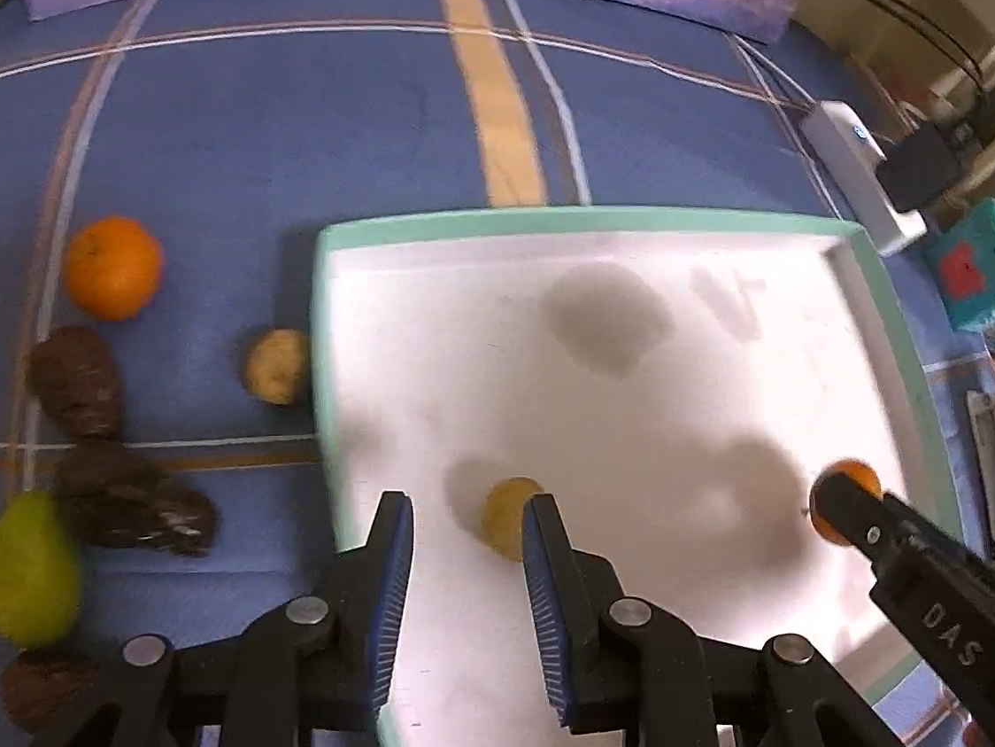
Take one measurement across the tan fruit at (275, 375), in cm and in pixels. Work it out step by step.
True span: about 2.6 cm
Edges: (275, 328), (275, 406)
Span in pixels = 406 - 328 = 78 px
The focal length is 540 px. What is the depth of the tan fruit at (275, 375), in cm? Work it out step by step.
Depth = focal length * true span / span in pixels = 540 * 2.6 / 78 = 18.0 cm
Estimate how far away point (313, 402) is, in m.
0.183
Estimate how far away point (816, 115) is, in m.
0.301
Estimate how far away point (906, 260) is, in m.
0.294
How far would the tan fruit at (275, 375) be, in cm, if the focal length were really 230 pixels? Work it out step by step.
Depth = focal length * true span / span in pixels = 230 * 2.6 / 78 = 7.7 cm
